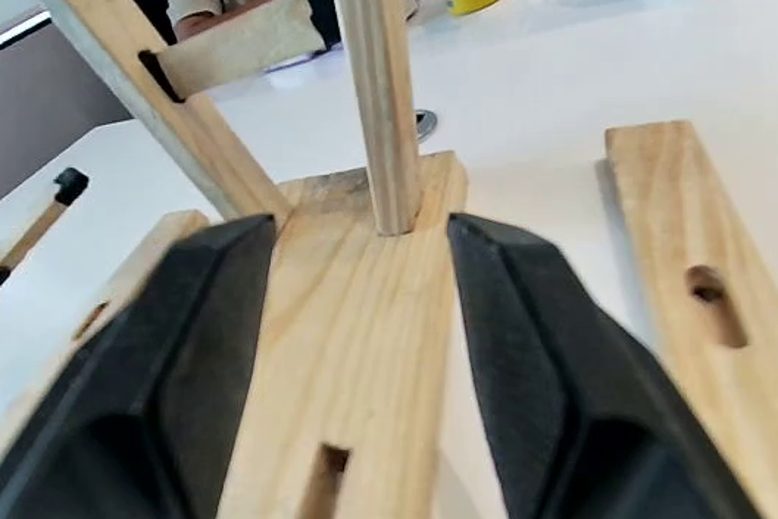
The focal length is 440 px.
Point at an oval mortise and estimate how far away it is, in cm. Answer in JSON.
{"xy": [705, 283], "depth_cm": 15.1}
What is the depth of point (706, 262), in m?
0.153
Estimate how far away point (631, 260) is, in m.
0.185
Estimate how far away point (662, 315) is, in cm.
14.9
